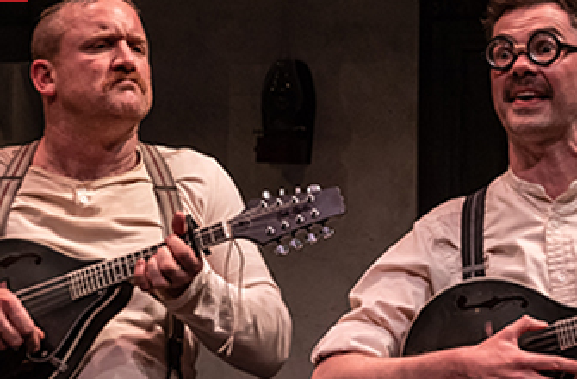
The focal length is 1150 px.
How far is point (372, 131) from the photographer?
4275 millimetres

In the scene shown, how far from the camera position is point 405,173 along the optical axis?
13.9 ft

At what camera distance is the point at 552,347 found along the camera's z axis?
2072mm

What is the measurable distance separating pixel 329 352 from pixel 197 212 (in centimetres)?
50

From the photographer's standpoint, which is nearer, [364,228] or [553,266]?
[553,266]

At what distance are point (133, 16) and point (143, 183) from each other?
0.38m

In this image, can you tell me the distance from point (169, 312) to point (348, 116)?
1989 millimetres

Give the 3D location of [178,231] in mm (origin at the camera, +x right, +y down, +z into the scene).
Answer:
(-212, 81, 2221)

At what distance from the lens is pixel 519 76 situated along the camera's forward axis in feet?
7.28

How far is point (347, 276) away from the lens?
14.0 feet

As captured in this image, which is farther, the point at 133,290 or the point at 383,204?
the point at 383,204

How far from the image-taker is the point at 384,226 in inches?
168

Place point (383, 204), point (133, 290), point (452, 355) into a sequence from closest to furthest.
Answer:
1. point (452, 355)
2. point (133, 290)
3. point (383, 204)

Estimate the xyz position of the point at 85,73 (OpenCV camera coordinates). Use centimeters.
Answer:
(-45, -26, 254)

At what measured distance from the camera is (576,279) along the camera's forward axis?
2.15m

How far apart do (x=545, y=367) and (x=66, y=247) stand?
105cm

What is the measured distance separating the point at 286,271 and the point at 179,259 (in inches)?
85.0

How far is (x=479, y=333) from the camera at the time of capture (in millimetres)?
2136

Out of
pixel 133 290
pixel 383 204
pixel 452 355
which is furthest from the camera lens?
pixel 383 204

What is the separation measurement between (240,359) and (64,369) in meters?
0.36

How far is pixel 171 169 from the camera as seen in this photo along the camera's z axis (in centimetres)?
259

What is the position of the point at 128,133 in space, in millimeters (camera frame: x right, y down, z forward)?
(-359, -126, 2598)

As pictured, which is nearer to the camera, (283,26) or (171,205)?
(171,205)
